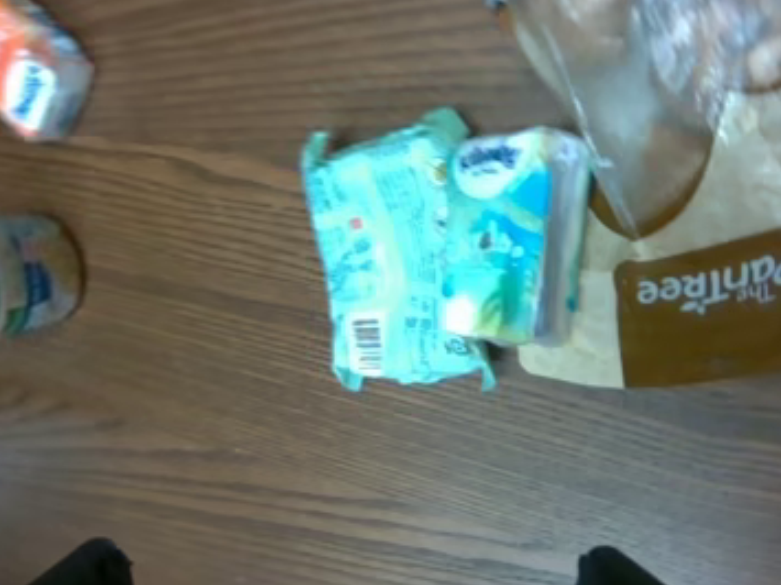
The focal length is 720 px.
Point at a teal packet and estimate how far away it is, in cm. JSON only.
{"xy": [379, 192], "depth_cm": 29.3}
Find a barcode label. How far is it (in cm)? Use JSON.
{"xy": [364, 324], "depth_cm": 32.3}
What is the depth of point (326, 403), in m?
0.366
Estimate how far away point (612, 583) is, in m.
0.082
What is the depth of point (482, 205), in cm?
25.5
